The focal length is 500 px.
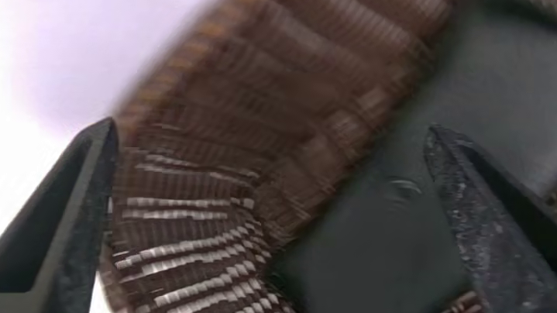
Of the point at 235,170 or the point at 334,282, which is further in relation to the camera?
the point at 235,170

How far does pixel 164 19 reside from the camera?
22.5 centimetres

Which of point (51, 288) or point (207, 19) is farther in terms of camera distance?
point (207, 19)

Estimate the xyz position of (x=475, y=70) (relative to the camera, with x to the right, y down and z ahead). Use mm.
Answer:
(77, -34, 203)

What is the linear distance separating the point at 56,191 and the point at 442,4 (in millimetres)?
195

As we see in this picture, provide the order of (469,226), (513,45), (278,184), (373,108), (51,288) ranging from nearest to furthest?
(51,288), (469,226), (513,45), (373,108), (278,184)

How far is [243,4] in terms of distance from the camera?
19.1 centimetres

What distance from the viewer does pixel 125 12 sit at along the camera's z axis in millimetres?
214

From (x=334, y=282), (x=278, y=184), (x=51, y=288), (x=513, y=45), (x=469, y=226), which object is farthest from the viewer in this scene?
(x=278, y=184)

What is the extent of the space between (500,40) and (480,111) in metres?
0.030

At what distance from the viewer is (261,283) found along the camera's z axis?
0.273 m

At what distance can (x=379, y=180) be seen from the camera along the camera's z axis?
0.218 meters

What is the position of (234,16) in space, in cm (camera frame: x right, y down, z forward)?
(-1.8, -5.5, 19.5)

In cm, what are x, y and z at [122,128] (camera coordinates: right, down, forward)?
(-7.3, -1.3, 22.7)

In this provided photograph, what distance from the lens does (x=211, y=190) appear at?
0.280 metres

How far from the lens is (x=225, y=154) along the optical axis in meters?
0.267

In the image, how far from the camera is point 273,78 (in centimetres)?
23.0

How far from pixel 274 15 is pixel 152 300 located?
0.139 meters

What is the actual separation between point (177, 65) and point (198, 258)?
4.05 inches

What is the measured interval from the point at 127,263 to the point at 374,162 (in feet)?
0.403

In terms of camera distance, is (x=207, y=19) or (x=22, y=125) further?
(x=22, y=125)

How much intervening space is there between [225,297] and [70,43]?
0.144 m

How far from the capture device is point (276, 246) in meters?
0.286
